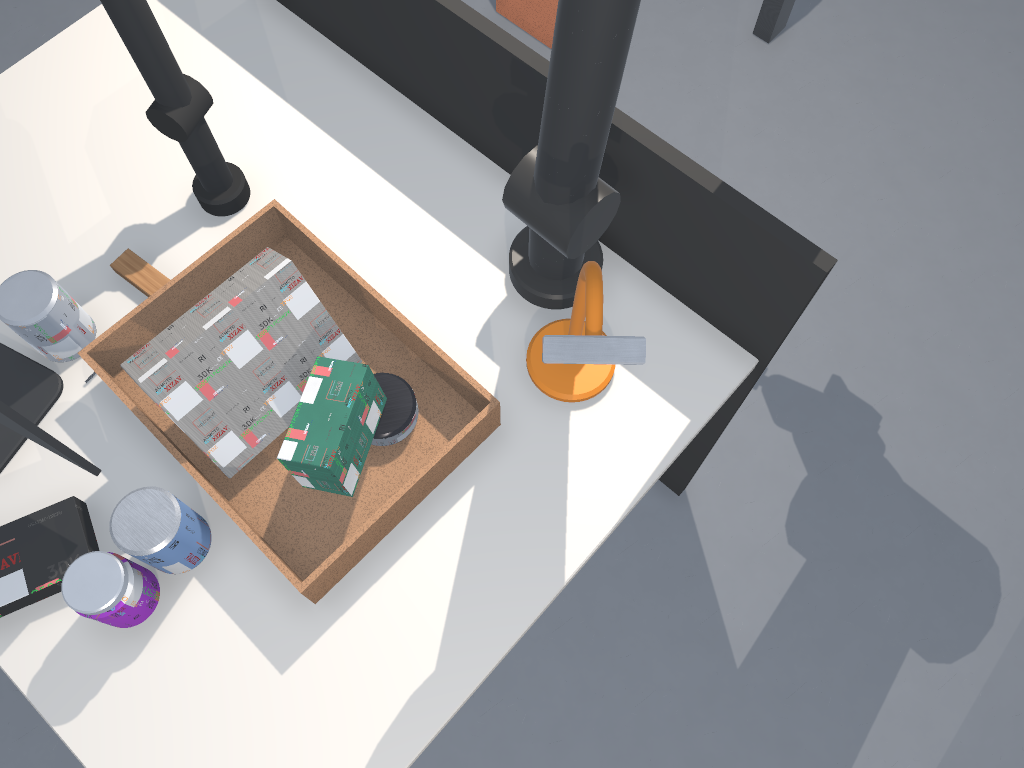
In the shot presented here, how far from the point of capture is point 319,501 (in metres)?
1.024

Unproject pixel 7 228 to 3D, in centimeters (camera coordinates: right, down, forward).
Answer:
(-68.1, -21.0, 117.3)

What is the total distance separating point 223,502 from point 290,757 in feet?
0.916

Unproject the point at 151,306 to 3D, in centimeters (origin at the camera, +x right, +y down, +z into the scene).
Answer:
(-43.6, -9.4, 105.1)

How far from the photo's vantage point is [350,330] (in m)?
1.111

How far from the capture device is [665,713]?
1510 mm

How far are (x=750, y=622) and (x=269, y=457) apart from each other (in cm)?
95.7

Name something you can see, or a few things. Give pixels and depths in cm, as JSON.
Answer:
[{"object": "box", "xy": [333, 426], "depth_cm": 92.5}]

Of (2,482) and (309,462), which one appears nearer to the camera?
(309,462)

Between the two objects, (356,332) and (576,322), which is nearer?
(576,322)

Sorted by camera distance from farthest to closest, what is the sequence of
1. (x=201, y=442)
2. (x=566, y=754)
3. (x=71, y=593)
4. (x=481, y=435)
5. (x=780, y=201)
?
(x=780, y=201), (x=566, y=754), (x=481, y=435), (x=201, y=442), (x=71, y=593)

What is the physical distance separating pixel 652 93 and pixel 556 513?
134.6cm

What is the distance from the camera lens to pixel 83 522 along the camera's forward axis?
0.990 m

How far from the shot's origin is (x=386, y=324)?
110.1cm

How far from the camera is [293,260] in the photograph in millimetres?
1151

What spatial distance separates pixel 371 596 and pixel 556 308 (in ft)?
1.391

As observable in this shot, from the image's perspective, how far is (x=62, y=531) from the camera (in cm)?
97.8

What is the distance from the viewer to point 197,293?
1.102 metres
